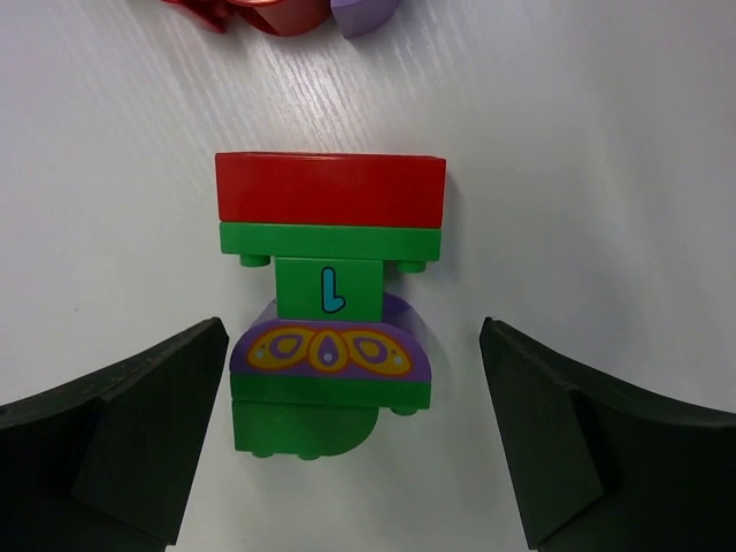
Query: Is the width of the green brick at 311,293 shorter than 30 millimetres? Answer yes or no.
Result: yes
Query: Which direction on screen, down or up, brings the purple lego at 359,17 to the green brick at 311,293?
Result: down
